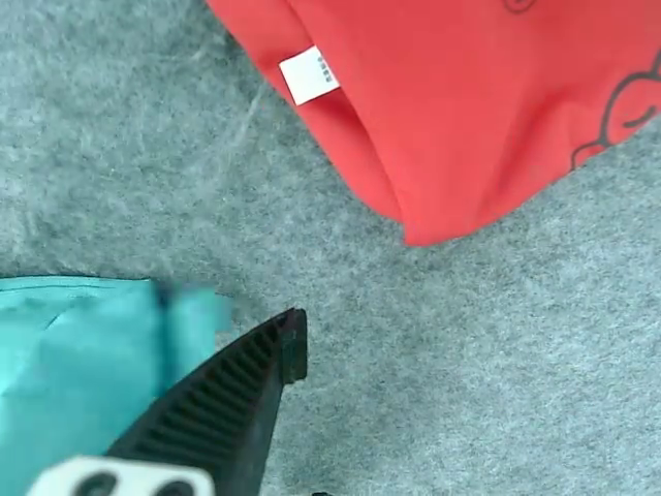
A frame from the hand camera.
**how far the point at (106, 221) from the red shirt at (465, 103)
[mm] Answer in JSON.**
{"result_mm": 154}

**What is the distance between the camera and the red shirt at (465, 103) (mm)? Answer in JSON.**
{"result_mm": 150}

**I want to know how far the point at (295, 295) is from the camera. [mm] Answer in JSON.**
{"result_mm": 215}

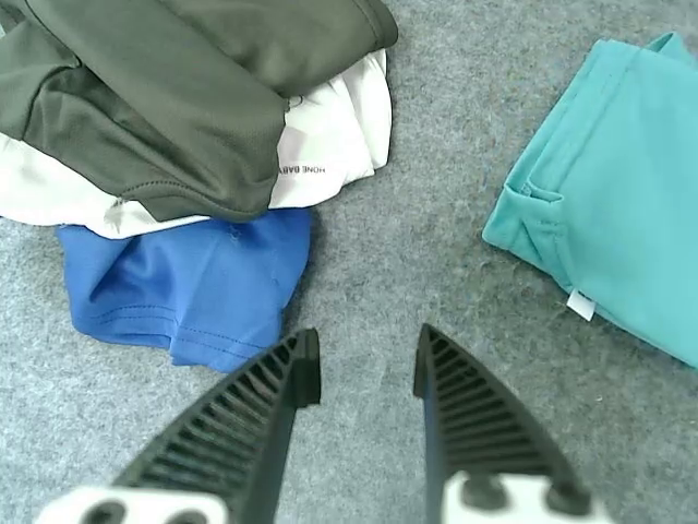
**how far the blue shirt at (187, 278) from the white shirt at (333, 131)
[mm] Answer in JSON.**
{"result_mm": 111}

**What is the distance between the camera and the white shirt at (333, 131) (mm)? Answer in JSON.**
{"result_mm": 272}

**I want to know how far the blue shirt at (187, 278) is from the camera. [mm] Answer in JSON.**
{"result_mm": 253}

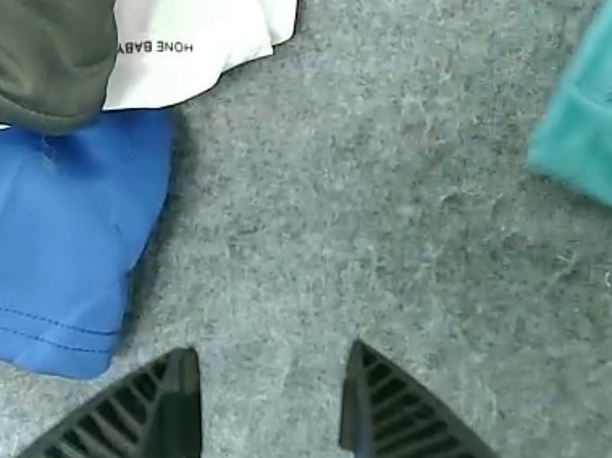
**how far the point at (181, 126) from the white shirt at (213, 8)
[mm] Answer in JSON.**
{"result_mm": 46}

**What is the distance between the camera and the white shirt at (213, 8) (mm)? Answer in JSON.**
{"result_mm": 249}

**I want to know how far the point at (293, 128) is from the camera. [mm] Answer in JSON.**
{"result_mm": 274}

